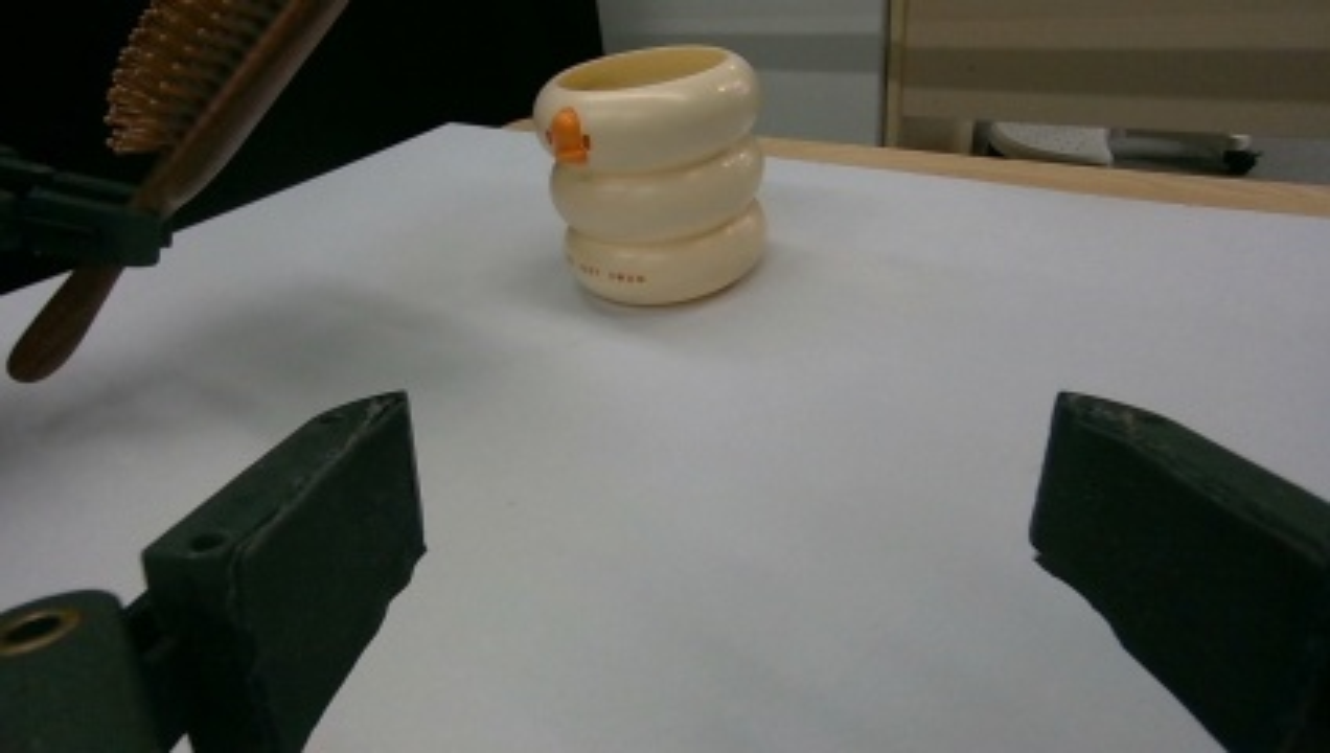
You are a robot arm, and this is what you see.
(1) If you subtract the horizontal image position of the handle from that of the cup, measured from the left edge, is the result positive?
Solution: yes
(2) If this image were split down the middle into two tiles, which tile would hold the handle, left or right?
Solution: left
